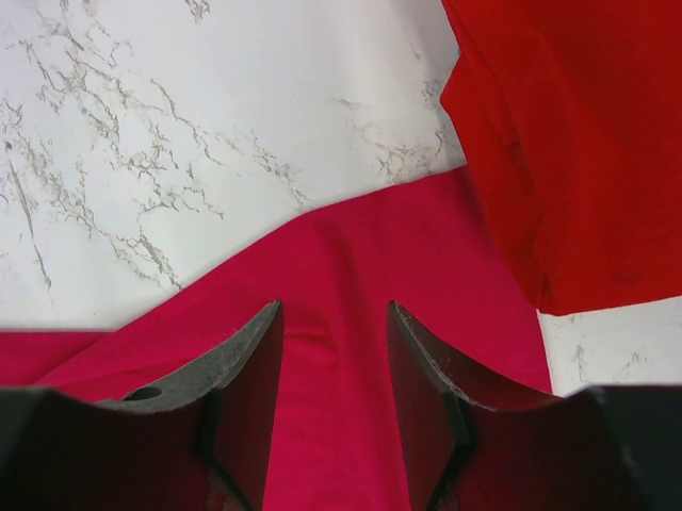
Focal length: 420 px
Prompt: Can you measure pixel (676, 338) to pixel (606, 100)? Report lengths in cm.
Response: 17.4 cm.

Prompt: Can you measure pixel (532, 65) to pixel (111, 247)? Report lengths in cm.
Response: 25.7 cm.

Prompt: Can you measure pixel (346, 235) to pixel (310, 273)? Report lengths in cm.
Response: 3.2 cm.

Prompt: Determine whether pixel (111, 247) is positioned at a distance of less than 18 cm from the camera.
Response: No.

